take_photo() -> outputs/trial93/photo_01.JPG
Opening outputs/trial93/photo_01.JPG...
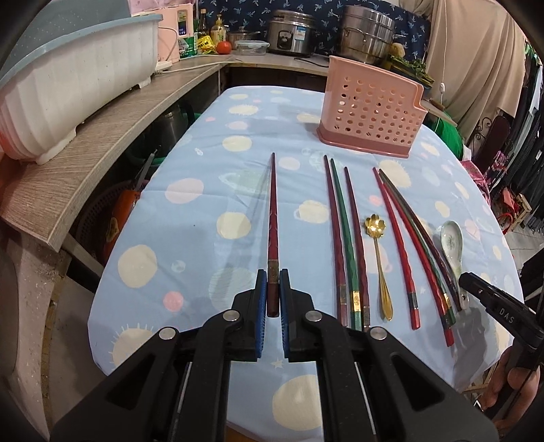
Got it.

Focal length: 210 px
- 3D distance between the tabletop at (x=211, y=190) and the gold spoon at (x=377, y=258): 203 mm
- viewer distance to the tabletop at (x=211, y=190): 240 mm
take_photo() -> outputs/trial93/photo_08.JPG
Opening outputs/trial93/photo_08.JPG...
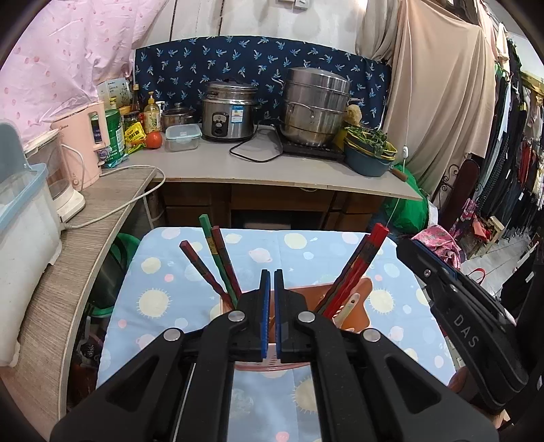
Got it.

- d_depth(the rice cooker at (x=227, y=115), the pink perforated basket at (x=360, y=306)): 503 mm
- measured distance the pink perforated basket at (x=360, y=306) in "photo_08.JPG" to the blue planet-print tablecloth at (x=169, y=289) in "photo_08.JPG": 332 mm
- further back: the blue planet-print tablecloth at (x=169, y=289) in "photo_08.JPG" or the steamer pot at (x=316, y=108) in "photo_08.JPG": the steamer pot
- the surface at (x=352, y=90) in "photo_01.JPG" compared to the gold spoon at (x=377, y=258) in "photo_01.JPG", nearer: the gold spoon at (x=377, y=258) in "photo_01.JPG"
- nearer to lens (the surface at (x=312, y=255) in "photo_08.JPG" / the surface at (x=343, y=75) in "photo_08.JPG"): the surface at (x=312, y=255) in "photo_08.JPG"
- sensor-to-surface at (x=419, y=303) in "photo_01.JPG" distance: 167 mm
